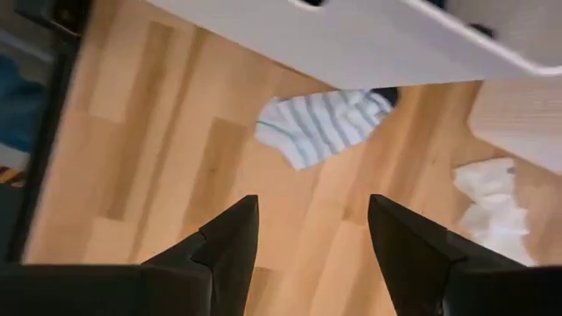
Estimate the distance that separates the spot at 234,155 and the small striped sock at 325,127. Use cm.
10.3cm
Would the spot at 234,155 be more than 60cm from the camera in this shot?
Nope
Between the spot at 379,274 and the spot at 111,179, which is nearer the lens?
The spot at 111,179
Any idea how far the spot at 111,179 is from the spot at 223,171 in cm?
11.3cm
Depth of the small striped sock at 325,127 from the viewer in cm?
31.1cm
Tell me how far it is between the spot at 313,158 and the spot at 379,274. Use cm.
17.3cm
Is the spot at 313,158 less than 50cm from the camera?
Yep
